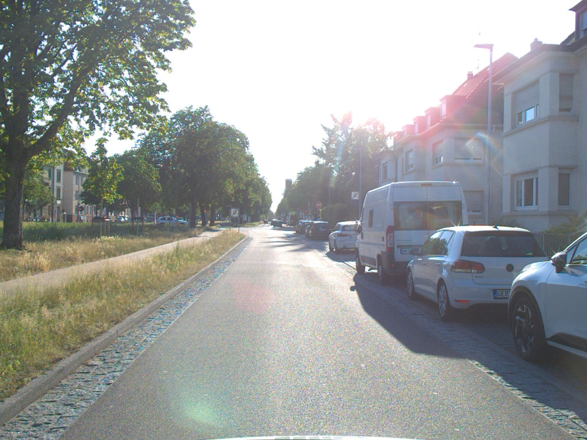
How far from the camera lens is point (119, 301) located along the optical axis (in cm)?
961

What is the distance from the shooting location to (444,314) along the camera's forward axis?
31.5 ft

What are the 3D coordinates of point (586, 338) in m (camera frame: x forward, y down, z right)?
(5.60, 1.07, 2.75)

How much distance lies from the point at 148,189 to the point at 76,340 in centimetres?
2966

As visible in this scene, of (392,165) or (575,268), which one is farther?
(392,165)

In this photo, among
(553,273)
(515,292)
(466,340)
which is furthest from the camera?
(466,340)

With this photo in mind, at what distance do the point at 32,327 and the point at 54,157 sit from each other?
16936 mm

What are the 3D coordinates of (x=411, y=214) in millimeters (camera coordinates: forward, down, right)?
(14373, -121, 2863)

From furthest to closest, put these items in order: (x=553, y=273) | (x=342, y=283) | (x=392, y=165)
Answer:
(x=392, y=165) > (x=342, y=283) > (x=553, y=273)

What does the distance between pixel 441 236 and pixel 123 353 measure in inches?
239

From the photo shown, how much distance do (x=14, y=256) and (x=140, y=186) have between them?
20456mm

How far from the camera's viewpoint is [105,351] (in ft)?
22.1

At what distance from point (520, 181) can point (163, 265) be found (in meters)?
15.0

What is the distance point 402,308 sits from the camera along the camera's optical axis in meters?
10.6

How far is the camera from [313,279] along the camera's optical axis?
50.0 ft

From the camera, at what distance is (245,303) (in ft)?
34.8

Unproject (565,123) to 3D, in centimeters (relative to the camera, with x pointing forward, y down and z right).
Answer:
(2015, -313, 925)

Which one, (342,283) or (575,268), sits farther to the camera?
(342,283)

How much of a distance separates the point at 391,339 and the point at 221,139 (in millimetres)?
53068

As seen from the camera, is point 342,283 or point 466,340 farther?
point 342,283

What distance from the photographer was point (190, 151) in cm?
5426

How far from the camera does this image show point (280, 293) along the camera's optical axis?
1196 cm

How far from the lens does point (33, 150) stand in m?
18.1
